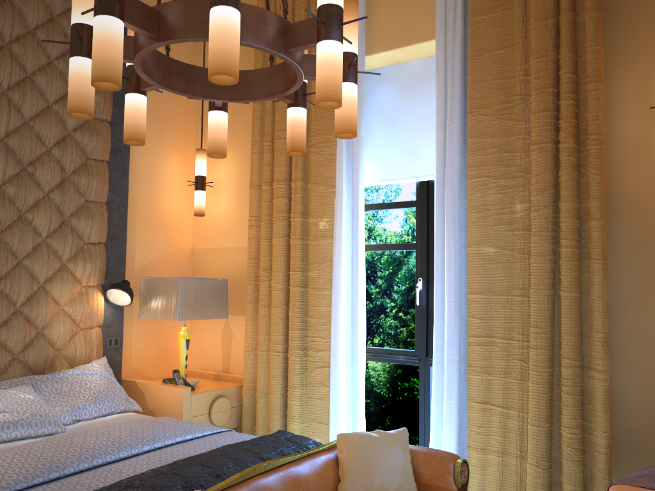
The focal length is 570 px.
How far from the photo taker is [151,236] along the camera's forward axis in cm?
445

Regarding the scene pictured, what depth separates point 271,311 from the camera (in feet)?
13.2

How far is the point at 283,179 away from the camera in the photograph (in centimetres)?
404

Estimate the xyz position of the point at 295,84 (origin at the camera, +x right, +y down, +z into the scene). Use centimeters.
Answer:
(-12, -67, 218)

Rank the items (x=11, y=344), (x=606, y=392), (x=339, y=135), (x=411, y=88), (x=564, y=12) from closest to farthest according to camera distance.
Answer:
1. (x=339, y=135)
2. (x=606, y=392)
3. (x=564, y=12)
4. (x=11, y=344)
5. (x=411, y=88)

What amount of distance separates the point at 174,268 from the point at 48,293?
112 centimetres

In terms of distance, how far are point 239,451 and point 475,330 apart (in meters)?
1.52

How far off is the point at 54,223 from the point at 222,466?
7.05 ft

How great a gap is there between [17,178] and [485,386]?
307cm

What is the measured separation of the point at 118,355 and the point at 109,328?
8.7 inches

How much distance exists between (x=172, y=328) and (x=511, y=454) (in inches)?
108

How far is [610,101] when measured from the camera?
3109 millimetres

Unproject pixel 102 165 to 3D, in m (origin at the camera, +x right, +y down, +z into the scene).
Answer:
(-1.58, -0.64, 3.99)

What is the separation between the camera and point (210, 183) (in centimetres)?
473

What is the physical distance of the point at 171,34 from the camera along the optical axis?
1812mm

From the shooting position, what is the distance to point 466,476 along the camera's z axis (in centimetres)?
262

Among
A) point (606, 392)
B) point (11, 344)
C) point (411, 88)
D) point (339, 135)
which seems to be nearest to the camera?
point (339, 135)

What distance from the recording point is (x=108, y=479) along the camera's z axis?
7.70ft

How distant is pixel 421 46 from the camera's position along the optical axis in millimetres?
3806

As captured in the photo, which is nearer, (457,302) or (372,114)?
(457,302)

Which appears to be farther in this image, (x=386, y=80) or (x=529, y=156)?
(x=386, y=80)

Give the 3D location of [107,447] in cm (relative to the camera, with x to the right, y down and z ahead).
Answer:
(-104, 89, 267)

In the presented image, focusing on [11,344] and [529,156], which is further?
[11,344]
